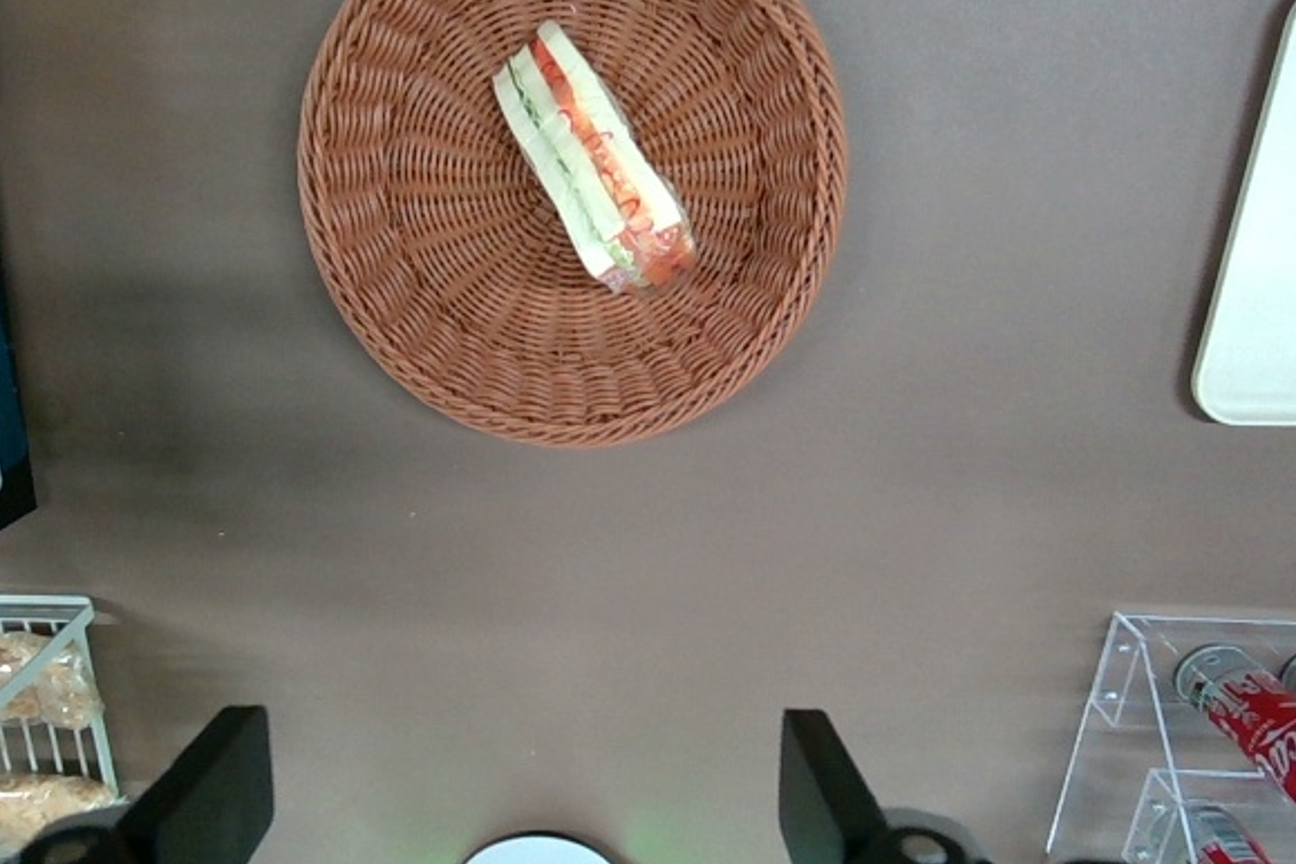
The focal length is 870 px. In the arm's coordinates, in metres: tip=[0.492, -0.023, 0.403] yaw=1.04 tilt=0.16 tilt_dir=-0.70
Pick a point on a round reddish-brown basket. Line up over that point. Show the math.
Round reddish-brown basket: at (412, 231)
Where the gripper would land: (589, 326)
Offset right in the picture ~ -0.105 m
Offset up in the picture ~ 0.058 m
Picture right, in the arm's axes = (cos(yaw), sin(yaw)) = (cos(1.04), sin(1.04)) = (0.506, 0.862)
Picture up, in the arm's axes = (-sin(yaw), cos(yaw)) = (-0.862, 0.506)
Move = offset right * picture right + offset up * picture up = -0.105 * (0.506, 0.862) + 0.058 * (-0.862, 0.506) = (-0.103, -0.061) m
Goal = tip + move = (0.492, -0.023) + (-0.103, -0.061) = (0.389, -0.084) m
Distance to move = sqrt((-0.103)**2 + (-0.061)**2) = 0.120 m
Lined up before moving (within 0.02 m)? 0.120 >= 0.02, so no
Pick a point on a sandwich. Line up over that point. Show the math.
Sandwich: at (592, 160)
Where the gripper would land: (589, 326)
Offset right in the picture ~ 0.004 m
Offset up in the picture ~ 0.098 m
Picture right, in the arm's axes = (cos(yaw), sin(yaw)) = (cos(1.04), sin(1.04)) = (0.506, 0.862)
Picture up, in the arm's axes = (-sin(yaw), cos(yaw)) = (-0.862, 0.506)
Move = offset right * picture right + offset up * picture up = 0.004 * (0.506, 0.862) + 0.098 * (-0.862, 0.506) = (-0.082, 0.053) m
Goal = tip + move = (0.492, -0.023) + (-0.082, 0.053) = (0.410, 0.030) m
Distance to move = sqrt((-0.082)**2 + 0.053**2) = 0.098 m
Lined up before moving (within 0.02 m)? 0.098 >= 0.02, so no
